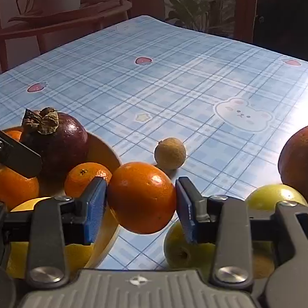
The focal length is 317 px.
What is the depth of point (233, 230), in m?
0.076
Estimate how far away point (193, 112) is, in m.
0.335
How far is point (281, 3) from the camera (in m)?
1.059
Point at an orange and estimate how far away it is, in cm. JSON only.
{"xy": [141, 197], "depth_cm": 12.6}
